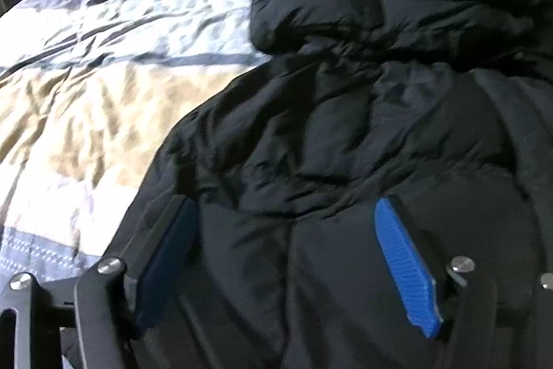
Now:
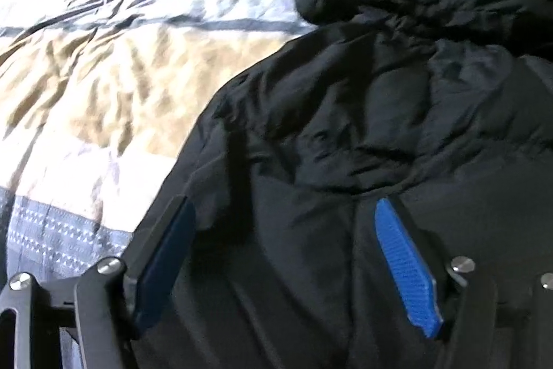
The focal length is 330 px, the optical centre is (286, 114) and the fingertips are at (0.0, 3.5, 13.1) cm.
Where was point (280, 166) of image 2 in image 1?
[226, 195]
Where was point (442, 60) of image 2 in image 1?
[387, 82]
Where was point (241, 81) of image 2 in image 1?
[192, 118]
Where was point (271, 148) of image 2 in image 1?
[218, 179]
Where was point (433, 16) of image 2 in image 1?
[377, 40]
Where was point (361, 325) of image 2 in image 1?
[294, 335]
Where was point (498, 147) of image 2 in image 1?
[431, 166]
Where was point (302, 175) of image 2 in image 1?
[244, 202]
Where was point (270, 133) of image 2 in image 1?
[217, 165]
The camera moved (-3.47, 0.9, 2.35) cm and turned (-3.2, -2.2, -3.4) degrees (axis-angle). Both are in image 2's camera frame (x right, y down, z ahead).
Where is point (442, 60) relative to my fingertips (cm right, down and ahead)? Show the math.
Match in image 1: (387, 82)
Lens distortion: too large to triangulate
Depth by eye ≈ 28.9 cm
Right of the camera ≈ 15.0 cm
Down from the camera ≈ -5.2 cm
Offset = (right, down, depth) − fingertips = (15.0, -5.2, 28.9) − (0.0, 3.5, 13.1) = (15.0, -8.7, 15.8) cm
Between the fingers? no
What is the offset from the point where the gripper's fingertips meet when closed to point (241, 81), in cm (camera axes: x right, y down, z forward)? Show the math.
Match in image 1: (192, 118)
Lens distortion: too large to triangulate
Depth by eye ≈ 26.2 cm
Right of the camera = (x − centre x) × depth / focal length = (241 − 286) × 26.2 / 330 = -3.6 cm
Down from the camera = (y − centre y) × depth / focal length = (81 − 114) × 26.2 / 330 = -2.6 cm
Offset = (right, down, depth) − fingertips = (-3.6, -2.6, 26.2) − (0.0, 3.5, 13.1) = (-3.6, -6.1, 13.1) cm
Between the fingers? no
